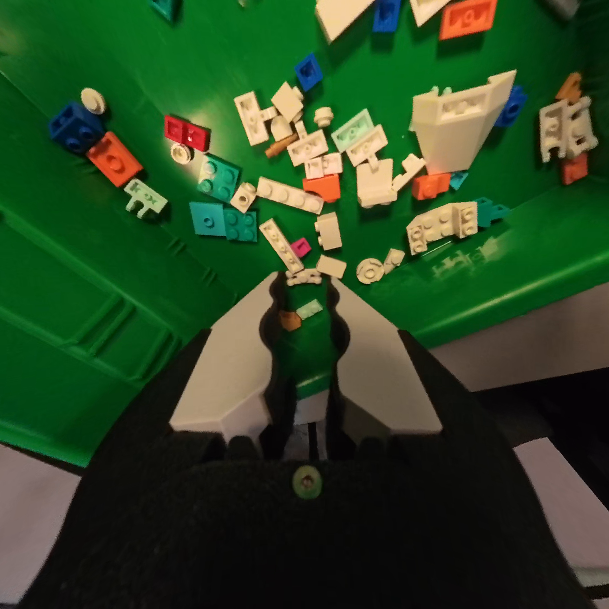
less depth (the white four-stud plate at column 288, row 194 vs the pale green plate at column 310, row 308)	the white four-stud plate
the spot at column 605, row 34/the spot at column 25, row 584 farther from lens	the spot at column 25, row 584
front-most of the spot at column 26, row 179, the spot at column 490, row 479	the spot at column 490, row 479
camera range to the spot at column 605, row 206	10.5 cm
the spot at column 73, row 321 camera range	8.6 cm
measured distance the white four-stud plate at column 288, row 194 to the pale green plate at column 310, row 308	7.1 cm
depth to the spot at column 534, row 164	11.7 cm
distance between the spot at column 605, row 34 and the spot at column 490, row 479	14.6 cm
